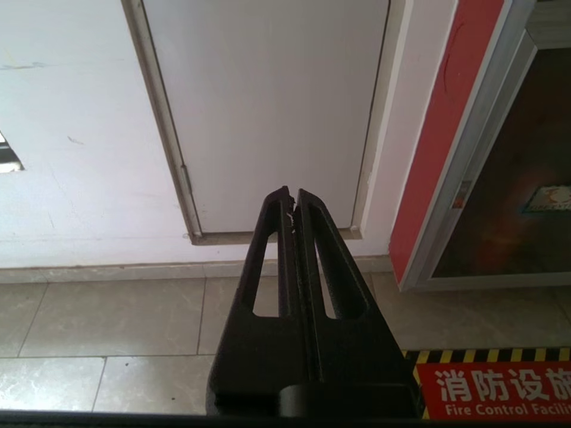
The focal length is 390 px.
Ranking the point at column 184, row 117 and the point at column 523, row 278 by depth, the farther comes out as the point at column 523, row 278.
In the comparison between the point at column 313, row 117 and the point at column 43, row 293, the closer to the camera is the point at column 313, row 117.
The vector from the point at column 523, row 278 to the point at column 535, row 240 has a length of 178 mm.
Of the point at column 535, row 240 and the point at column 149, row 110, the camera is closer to the point at column 149, row 110.
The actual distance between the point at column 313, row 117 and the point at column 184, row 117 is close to 322 mm.
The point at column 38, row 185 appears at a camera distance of 1046 mm.
